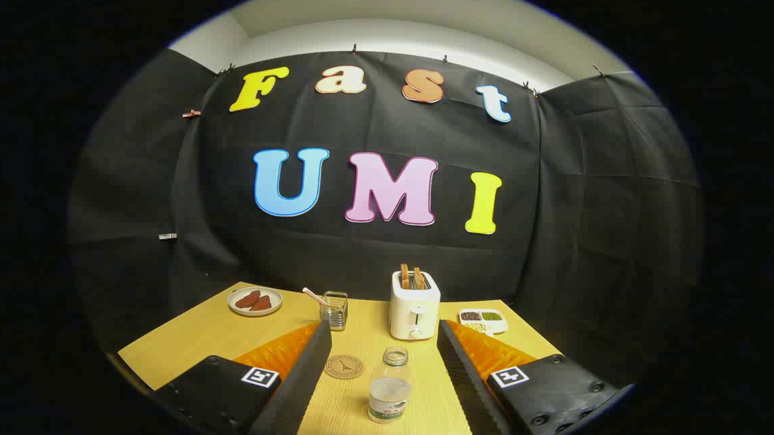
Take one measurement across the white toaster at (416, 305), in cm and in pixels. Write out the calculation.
Real size ≈ 12.2 cm
Endpoints: (389, 304), (438, 307)
Size in pixels = √((438 - 389)² + (307 - 304)²) = 49 px
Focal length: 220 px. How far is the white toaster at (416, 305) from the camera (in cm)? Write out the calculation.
Distance = focal length · real size / size in pixels = 220 · 12.2 / 49 = 54.8 cm
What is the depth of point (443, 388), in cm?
34.2
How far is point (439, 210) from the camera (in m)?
0.84
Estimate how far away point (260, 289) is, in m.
0.70
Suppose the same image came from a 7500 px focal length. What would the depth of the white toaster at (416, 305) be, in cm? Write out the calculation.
Distance = focal length · real size / size in pixels = 7500 · 12.2 / 49 = 1867.3 cm
